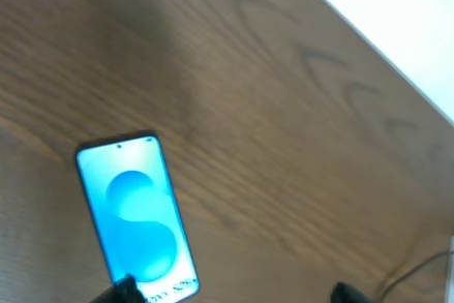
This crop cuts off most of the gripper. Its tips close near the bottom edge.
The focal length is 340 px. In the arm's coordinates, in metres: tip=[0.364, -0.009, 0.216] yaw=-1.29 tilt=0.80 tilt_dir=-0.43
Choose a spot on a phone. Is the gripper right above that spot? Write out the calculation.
Phone: at (122, 167)
Going straight down, the gripper lands at: (82, 249)
Error right in the picture ≈ 0.027 m
Error up in the picture ≈ 0.071 m
Picture right, in the arm's axes = (cos(yaw), sin(yaw)) = (cos(-1.29), sin(-1.29)) = (0.277, -0.961)
Picture up, in the arm's axes = (-sin(yaw), cos(yaw)) = (0.961, 0.277)
Move = error right × picture right + error up × picture up = 0.027 × (0.277, -0.961) + 0.071 × (0.961, 0.277) = (0.076, -0.006) m
Goal = tip + move = (0.364, -0.009) + (0.076, -0.006) = (0.440, -0.015) m
Length of the move = √(0.076² + (-0.006)²) = 0.076 m
Lined up (within 0.02 m)? 0.076 ≥ 0.02, so no
